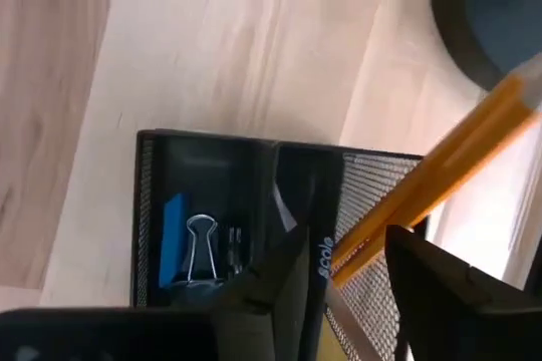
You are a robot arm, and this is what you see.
After going 1 in forward, am I still short of the blue eraser at <173, 237>? True or false? Answer: true
To get the tool pointing straight at the blue eraser at <173, 237>, which way do I go and by how much? No need to be exact. Answer: left by 3 in, then down by 1 in
